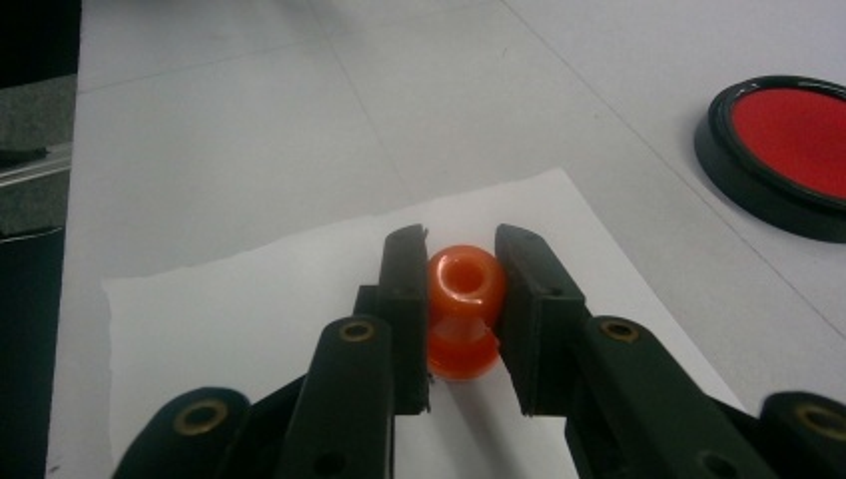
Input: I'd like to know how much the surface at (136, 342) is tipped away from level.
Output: about 0 deg
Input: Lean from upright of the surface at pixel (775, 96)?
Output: about 89 deg
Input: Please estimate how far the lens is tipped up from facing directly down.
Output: about 34 deg
